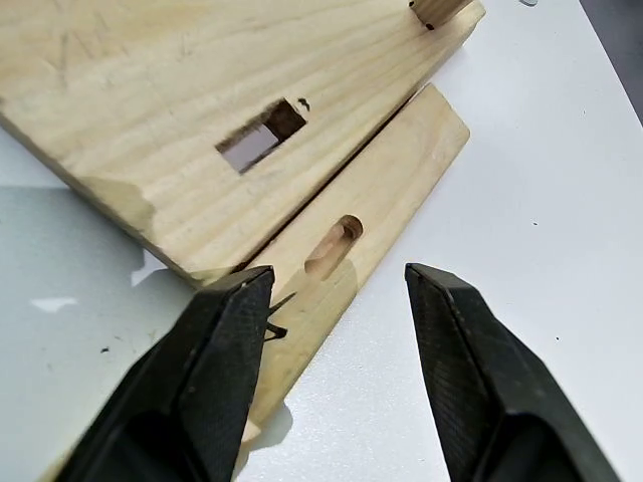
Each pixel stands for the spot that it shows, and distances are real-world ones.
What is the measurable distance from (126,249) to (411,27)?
0.187 m

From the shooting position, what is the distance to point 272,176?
0.116 metres

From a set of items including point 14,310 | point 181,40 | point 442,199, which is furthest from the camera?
point 442,199

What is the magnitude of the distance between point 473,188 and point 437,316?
0.140 meters

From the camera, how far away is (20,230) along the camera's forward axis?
9.3cm

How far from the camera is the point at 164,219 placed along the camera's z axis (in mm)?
96

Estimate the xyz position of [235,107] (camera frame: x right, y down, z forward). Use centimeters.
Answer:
(-3.7, -5.6, 11.5)

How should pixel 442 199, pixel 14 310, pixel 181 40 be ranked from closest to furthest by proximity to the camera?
pixel 14 310 → pixel 181 40 → pixel 442 199

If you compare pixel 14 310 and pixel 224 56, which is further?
pixel 224 56

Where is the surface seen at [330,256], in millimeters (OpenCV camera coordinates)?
(-1, 0, 125)

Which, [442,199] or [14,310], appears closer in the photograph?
[14,310]

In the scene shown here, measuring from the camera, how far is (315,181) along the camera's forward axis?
0.125 m

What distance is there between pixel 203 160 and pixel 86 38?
5.0 cm

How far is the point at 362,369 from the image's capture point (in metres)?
0.128

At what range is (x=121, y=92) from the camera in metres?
0.097

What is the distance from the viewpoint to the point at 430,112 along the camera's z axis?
0.169 m

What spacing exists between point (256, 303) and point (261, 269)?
0.015 m

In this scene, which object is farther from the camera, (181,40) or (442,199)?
(442,199)

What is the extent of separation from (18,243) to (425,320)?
0.406 ft

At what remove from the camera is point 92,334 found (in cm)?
9.5

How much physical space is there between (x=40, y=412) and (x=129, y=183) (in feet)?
0.228

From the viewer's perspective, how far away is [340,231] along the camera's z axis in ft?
0.431

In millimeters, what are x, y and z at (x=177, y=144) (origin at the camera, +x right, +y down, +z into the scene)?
(-52, -38, 102)
